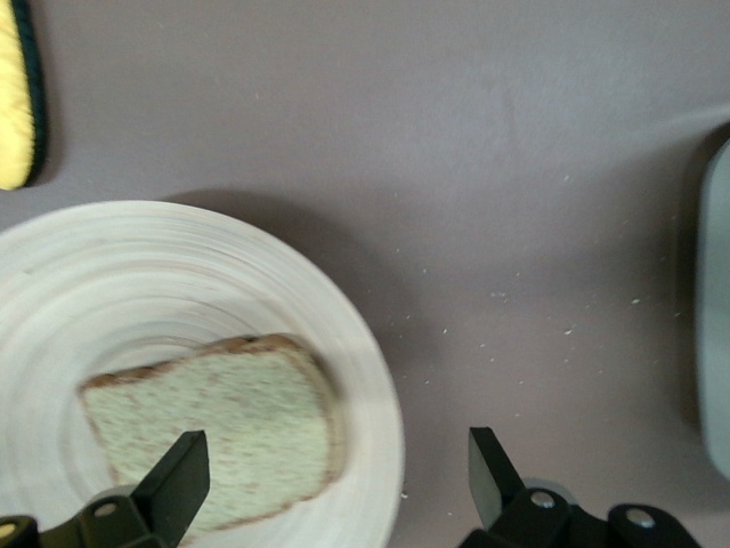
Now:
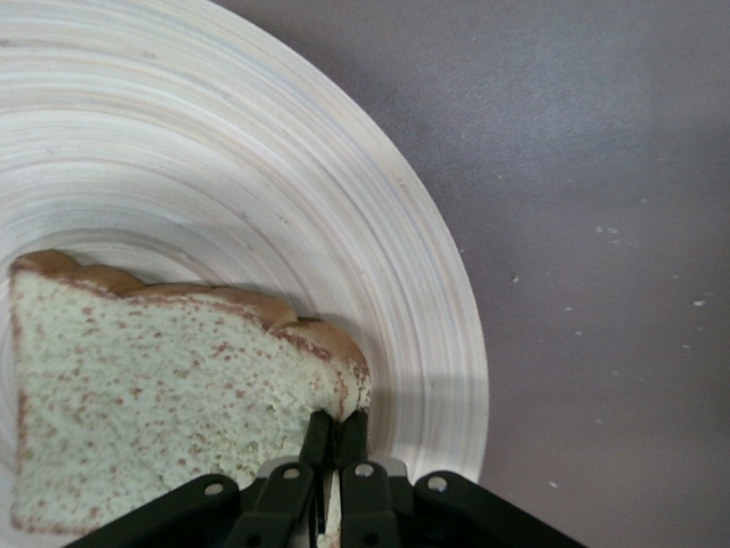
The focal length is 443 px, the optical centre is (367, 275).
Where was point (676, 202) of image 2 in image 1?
[540, 274]
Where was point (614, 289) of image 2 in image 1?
[510, 331]
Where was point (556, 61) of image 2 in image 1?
[448, 202]
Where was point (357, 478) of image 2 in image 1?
on the gripper
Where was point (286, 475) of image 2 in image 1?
on the gripper
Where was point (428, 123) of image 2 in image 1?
[376, 247]
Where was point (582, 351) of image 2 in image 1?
[497, 372]
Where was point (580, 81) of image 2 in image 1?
[464, 212]
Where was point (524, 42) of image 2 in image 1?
[427, 195]
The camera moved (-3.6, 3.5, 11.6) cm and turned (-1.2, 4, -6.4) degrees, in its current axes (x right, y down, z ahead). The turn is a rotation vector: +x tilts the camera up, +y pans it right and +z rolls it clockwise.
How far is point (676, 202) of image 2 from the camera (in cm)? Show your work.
Same point in image 1: (540, 274)
Lens distortion: small
Corrected for the turn = (540, 274) rotated by (1.2, -4, 6.4) degrees = (505, 282)
Disparity in x = 505 - 676 = -171 px
Pixels from centre = 505 - 367 = 138 px
Depth = (focal length * move right - pixels from centre * move ahead) / disparity = (443 * (-3.6) - 138 * 11.6) / (-171) = (-1594.8 - 1600.8) / (-171) = -3195.6 / (-171) = 18.7 cm
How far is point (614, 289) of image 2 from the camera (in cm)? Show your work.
Same point in image 1: (510, 331)
Lens distortion: small
Corrected for the turn = (510, 331) rotated by (1.2, -4, 6.4) degrees = (470, 334)
Disparity in x = 470 - 614 = -144 px
Pixels from centre = 470 - 367 = 103 px
Depth = (focal length * move right - pixels from centre * move ahead) / disparity = (443 * (-3.6) - 103 * 11.6) / (-144) = (-1594.8 - 1194.8) / (-144) = -2789.6 / (-144) = 19.4 cm
